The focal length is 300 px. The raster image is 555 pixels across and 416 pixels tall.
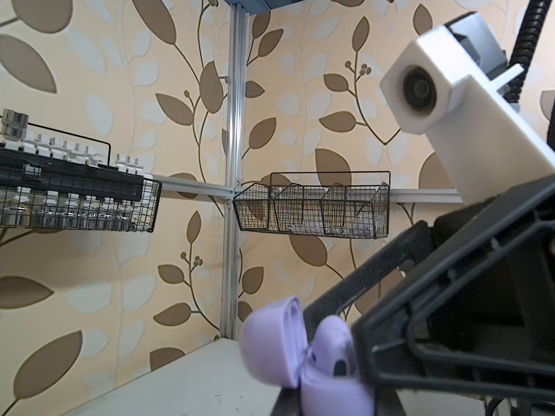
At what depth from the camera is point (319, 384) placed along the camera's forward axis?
2.91 inches

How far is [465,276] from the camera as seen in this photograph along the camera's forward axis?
0.078 m

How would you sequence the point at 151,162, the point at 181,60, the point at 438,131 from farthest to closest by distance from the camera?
the point at 181,60 > the point at 151,162 > the point at 438,131

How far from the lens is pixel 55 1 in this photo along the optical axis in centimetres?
63.7

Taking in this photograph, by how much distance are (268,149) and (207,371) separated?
576 mm

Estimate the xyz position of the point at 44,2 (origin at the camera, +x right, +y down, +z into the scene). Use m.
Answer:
(-0.383, -0.325, 0.623)

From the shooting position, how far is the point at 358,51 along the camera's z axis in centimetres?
80.3

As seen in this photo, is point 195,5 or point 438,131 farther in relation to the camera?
point 195,5

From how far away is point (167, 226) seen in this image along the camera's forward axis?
82.2 centimetres

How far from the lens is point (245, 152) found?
99.4 centimetres

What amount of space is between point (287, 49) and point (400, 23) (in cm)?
33.2

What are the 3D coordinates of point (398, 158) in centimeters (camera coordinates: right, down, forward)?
(30.8, -11.8, 72.3)

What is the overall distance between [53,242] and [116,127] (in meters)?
0.242

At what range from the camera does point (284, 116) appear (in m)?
0.922

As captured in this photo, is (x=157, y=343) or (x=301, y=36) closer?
(x=157, y=343)

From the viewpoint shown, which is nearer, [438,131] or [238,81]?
[438,131]

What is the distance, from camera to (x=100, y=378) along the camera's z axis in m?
0.694

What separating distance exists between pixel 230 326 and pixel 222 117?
60.0 cm

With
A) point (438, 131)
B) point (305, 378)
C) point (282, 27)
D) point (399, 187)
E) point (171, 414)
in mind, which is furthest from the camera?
point (282, 27)

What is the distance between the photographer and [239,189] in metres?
0.986

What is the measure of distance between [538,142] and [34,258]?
2.381 feet

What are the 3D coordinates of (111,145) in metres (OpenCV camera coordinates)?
(-0.330, -0.119, 0.715)

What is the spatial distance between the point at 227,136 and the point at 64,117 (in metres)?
0.424
